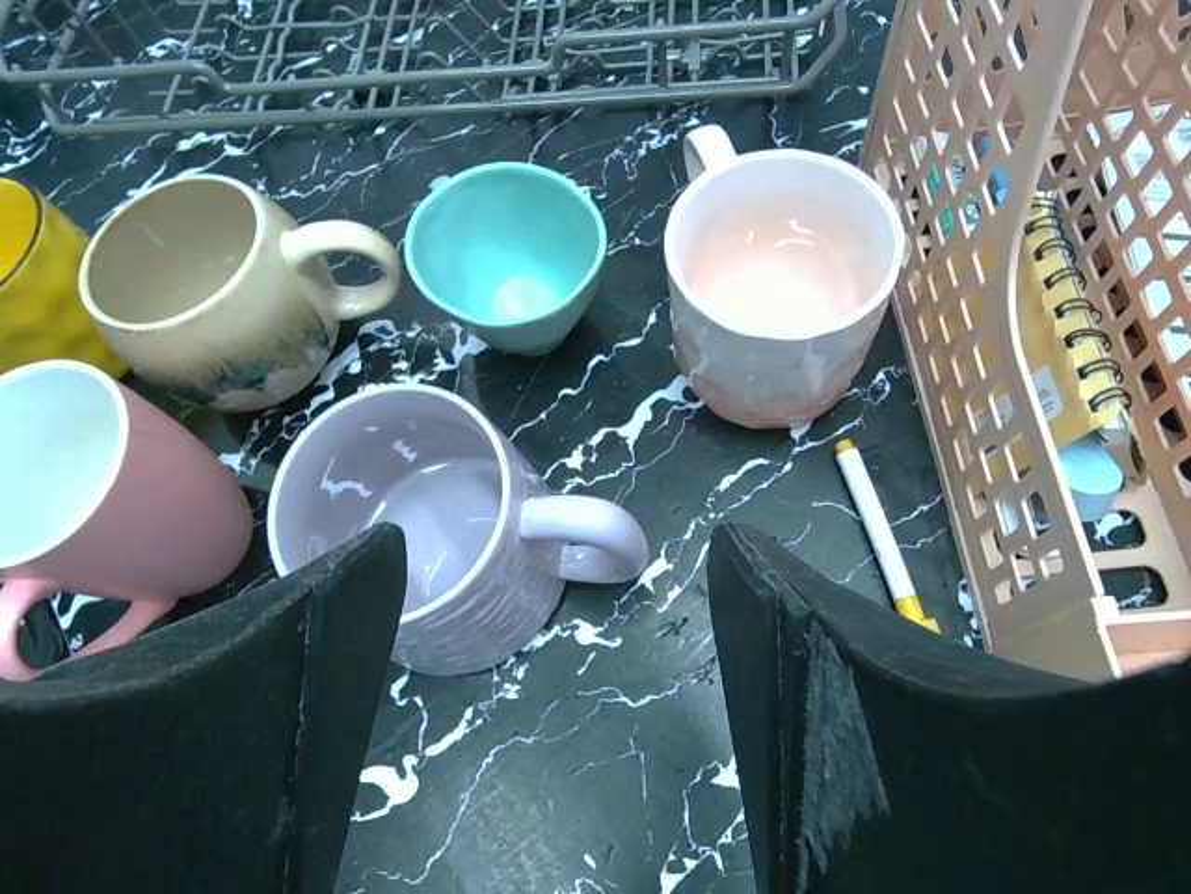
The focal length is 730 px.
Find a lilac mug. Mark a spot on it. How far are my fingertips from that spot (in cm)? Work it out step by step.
Where the fingertips would meet: pixel (557, 536), depth ≈ 14.9 cm
Lilac mug: pixel (402, 455), depth ≈ 31.0 cm
Ahead = object depth - fingertip depth = 31.0 - 14.9 = 16.1 cm
Right of the fingertips ≈ -7.4 cm
Down from the fingertips ≈ -1.6 cm
Straight-line distance = √(ahead² + right² + down²) = √(16.1² + (-7.4)² + (-1.6)²) = 17.8 cm
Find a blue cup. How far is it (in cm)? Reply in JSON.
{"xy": [507, 241], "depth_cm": 36.8}
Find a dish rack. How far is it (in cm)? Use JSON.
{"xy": [188, 45], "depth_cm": 50.7}
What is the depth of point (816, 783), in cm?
8.6
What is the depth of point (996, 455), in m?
0.27
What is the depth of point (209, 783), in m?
0.07
